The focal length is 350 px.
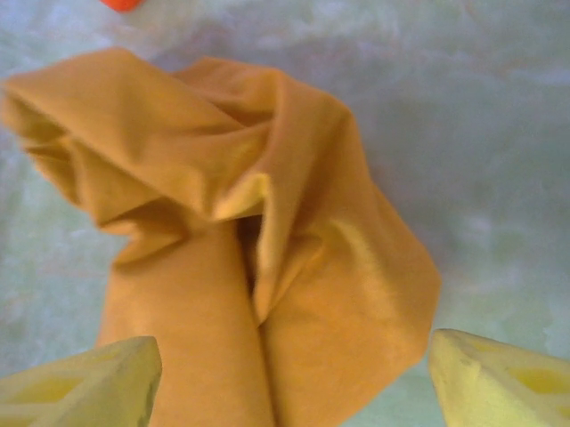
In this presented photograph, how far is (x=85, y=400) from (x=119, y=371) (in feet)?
0.037

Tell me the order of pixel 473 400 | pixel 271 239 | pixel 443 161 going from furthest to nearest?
pixel 443 161, pixel 271 239, pixel 473 400

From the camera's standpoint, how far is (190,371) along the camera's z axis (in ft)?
0.485

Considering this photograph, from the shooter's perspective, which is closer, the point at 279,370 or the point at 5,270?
the point at 279,370

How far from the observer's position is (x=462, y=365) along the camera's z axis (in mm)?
76

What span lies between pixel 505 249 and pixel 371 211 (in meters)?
0.060

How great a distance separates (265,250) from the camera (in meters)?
0.137

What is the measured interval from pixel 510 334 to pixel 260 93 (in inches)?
5.71

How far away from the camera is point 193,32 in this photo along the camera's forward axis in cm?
23.3

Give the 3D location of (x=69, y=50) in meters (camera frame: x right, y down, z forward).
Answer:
(-0.187, -0.140, 0.294)

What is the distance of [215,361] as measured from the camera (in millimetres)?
147

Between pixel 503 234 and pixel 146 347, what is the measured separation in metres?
0.141

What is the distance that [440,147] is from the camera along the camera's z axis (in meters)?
0.159

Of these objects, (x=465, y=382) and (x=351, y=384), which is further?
(x=351, y=384)

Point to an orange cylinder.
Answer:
[120, 4]

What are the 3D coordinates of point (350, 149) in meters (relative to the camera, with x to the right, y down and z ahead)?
(0.026, -0.027, 0.143)

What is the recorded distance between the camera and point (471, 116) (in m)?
0.155

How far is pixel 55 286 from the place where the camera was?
26.5cm
